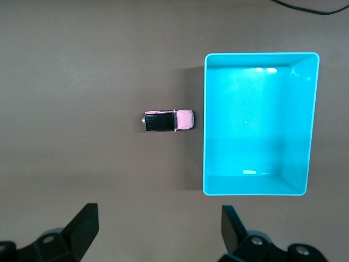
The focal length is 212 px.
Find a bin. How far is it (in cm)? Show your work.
Location: (259, 185)
Edge pixels: (204, 123), (313, 124)
Apparent size = √((313 − 204)² + (124 − 123)²) = 109 px
Physical size ≈ 25.0 cm
Distance = focal length × physical size ÷ apparent size = 212 × 25.0 ÷ 109 = 48.6 cm
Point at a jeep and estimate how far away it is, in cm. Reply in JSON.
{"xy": [168, 121], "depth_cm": 53.0}
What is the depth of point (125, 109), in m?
0.570
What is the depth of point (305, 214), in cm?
60.1
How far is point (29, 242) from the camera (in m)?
0.646
